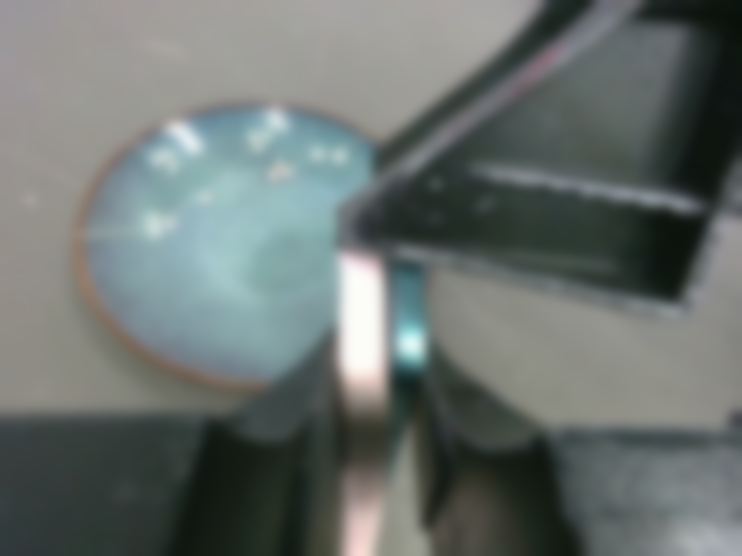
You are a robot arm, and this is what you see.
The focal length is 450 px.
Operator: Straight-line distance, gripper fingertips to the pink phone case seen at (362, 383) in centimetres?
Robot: 4.4 cm
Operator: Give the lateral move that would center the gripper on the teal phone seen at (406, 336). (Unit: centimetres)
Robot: Right 0.6 cm
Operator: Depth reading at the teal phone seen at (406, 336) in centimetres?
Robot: 10.6 cm
